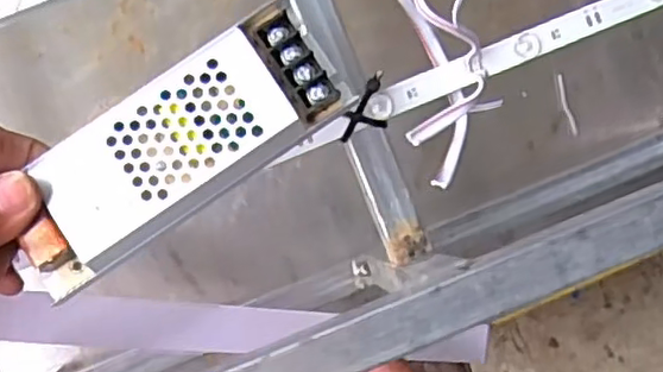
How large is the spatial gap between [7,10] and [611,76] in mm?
366

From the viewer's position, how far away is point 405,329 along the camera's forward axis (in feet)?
0.889

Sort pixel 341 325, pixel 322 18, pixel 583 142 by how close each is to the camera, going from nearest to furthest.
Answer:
pixel 341 325 < pixel 322 18 < pixel 583 142

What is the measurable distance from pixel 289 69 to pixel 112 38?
8.35 inches

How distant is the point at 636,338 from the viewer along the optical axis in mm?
1258

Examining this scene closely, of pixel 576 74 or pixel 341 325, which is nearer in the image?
pixel 341 325

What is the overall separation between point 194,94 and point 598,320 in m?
1.113

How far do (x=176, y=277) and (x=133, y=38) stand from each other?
15.3 centimetres

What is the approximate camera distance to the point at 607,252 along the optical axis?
27.8 cm

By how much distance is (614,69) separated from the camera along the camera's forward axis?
1.628ft

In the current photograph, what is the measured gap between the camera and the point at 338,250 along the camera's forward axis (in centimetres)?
46.8

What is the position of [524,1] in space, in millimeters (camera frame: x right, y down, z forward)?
(122, -117, 488)

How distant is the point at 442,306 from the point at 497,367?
1054mm

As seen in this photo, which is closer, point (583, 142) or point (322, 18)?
point (322, 18)

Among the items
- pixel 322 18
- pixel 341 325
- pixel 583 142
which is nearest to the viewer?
pixel 341 325

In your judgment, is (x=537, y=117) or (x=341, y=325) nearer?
(x=341, y=325)

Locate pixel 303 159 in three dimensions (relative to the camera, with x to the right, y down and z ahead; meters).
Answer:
(-0.018, -0.016, 0.471)

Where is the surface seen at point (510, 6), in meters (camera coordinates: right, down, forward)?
(0.113, -0.114, 0.486)

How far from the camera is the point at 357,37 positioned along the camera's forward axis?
1.561 ft

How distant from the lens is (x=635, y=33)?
499mm

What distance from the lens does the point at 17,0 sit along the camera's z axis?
1.155 ft

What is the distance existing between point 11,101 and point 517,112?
32.0 cm

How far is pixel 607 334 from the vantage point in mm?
1255
